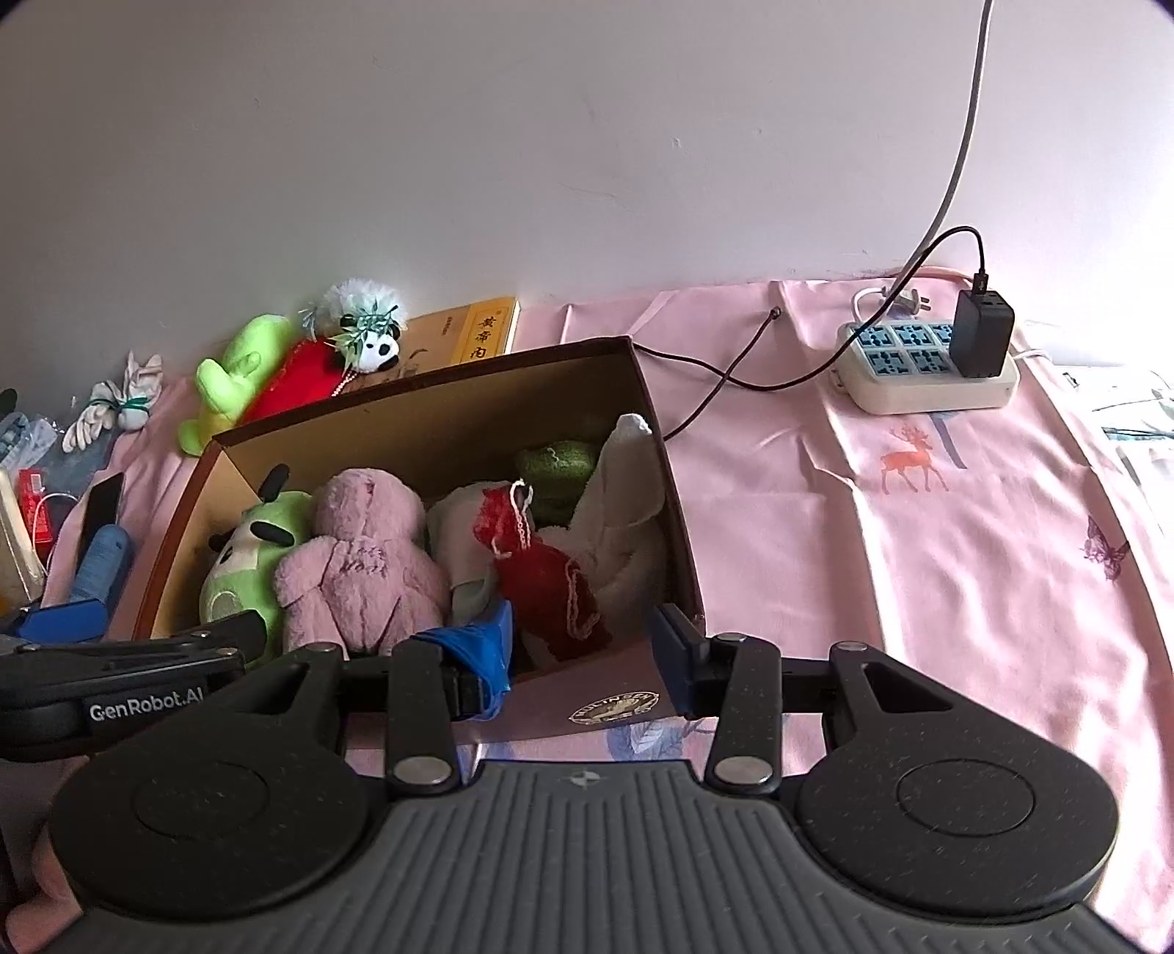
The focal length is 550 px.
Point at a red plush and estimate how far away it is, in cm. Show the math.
Pixel: (548, 591)
Edge pixels: (500, 591), (567, 556)
Apparent size = √((567 − 500)² + (591 − 556)²) = 76 px
Real size ≈ 3.7 cm
Distance = focal length × real size / apparent size = 550 × 3.7 / 76 = 26.8 cm
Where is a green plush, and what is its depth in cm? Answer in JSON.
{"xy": [271, 528], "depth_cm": 26.9}
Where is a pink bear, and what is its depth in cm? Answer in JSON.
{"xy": [360, 588], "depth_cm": 25.0}
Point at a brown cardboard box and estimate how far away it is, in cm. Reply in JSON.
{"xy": [446, 428], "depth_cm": 36.7}
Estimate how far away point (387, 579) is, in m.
0.261
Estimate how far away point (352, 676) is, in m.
0.081
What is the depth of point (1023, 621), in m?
0.257
